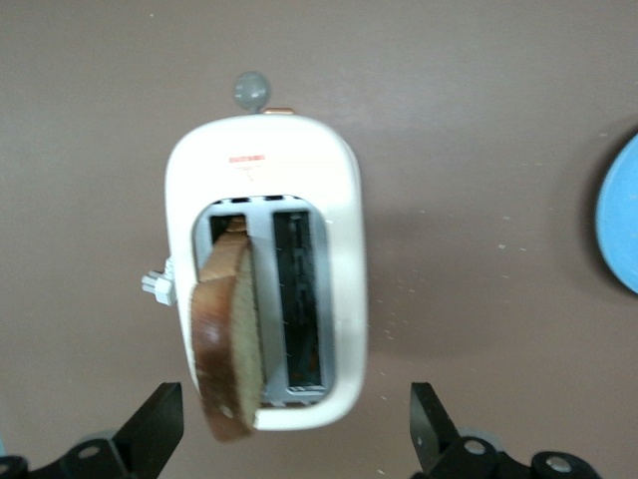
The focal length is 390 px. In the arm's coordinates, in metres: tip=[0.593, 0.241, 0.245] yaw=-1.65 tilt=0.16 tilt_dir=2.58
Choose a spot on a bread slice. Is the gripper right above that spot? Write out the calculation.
Bread slice: pixel (224, 339)
Spot straight below the gripper: (317, 304)
Offset right in the image ≈ -0.037 m
Offset up in the image ≈ 0.013 m (measured in the arm's xy plane; from this camera angle, the point appears below the landing spot)
Image right, in the arm's axes = (cos(yaw), sin(yaw)) = (cos(-1.65), sin(-1.65)) = (-0.079, -0.997)
Image up, in the arm's axes = (-sin(yaw), cos(yaw)) = (0.997, -0.079)
Move = offset right * image right + offset up * image up = -0.037 * (-0.079, -0.997) + 0.013 * (0.997, -0.079) = (0.016, 0.036) m
Target = tip + move = (0.593, 0.241) + (0.016, 0.036) = (0.609, 0.277) m
Length of the move = sqrt(0.016^2 + 0.036^2) = 0.039 m
Lined up (within 0.02 m)? 0.039 >= 0.02, so no
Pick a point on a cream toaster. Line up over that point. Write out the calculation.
Cream toaster: pixel (263, 180)
Spot straight below the gripper: (317, 304)
Offset right in the image ≈ -0.032 m
Offset up in the image ≈ 0.082 m
Image right, in the arm's axes = (cos(yaw), sin(yaw)) = (cos(-1.65), sin(-1.65)) = (-0.079, -0.997)
Image up, in the arm's axes = (-sin(yaw), cos(yaw)) = (0.997, -0.079)
Move = offset right * image right + offset up * image up = -0.032 * (-0.079, -0.997) + 0.082 * (0.997, -0.079) = (0.084, 0.025) m
Target = tip + move = (0.593, 0.241) + (0.084, 0.025) = (0.677, 0.266) m
Length of the move = sqrt(0.084^2 + 0.025^2) = 0.088 m
Lined up to begin with (within 0.02 m)? 0.088 >= 0.02, so no
